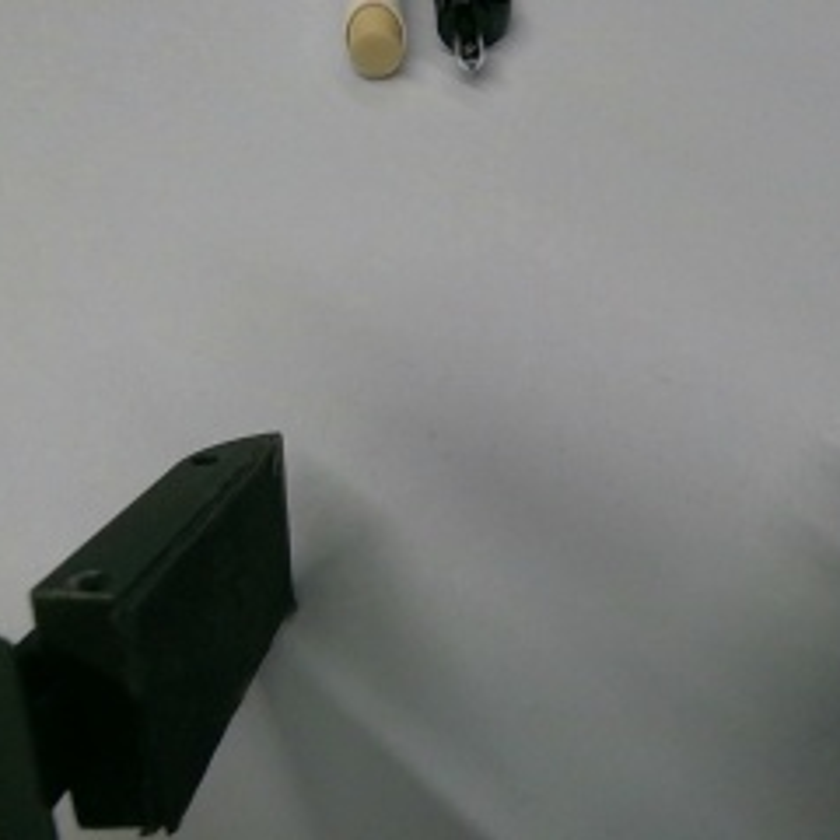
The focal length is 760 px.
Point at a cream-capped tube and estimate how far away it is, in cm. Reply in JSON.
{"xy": [379, 43], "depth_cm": 14.6}
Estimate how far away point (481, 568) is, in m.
0.105
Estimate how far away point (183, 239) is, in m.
0.134
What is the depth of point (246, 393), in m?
0.118
